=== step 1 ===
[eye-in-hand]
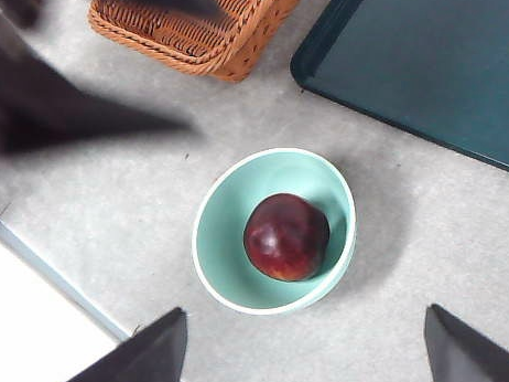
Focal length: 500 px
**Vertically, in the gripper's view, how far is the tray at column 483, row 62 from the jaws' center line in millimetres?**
up by 33

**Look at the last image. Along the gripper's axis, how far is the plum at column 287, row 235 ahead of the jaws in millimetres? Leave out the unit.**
197

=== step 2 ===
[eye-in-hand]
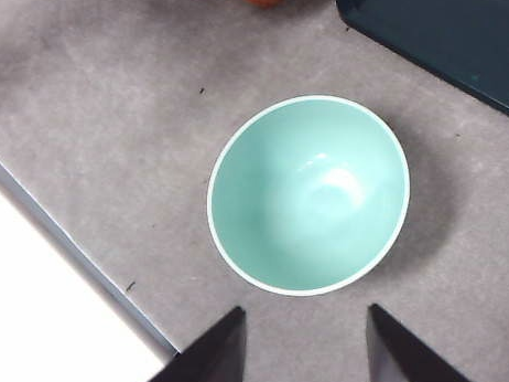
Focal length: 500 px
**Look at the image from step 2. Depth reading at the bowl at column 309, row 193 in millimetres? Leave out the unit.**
341

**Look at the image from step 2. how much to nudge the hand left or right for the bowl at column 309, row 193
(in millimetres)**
right by 3

